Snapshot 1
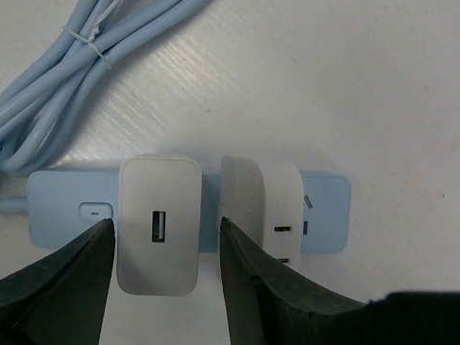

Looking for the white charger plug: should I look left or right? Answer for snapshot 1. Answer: left
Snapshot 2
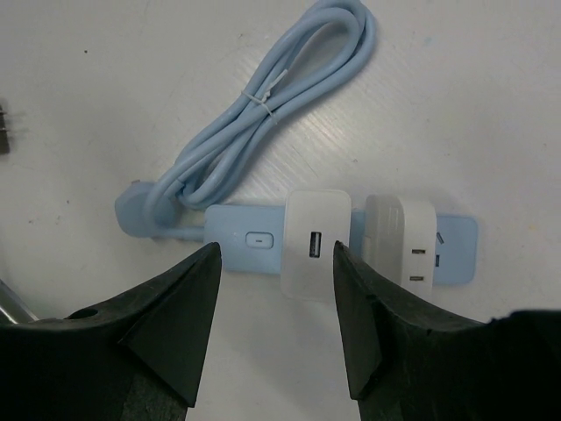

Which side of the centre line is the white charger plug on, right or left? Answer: right
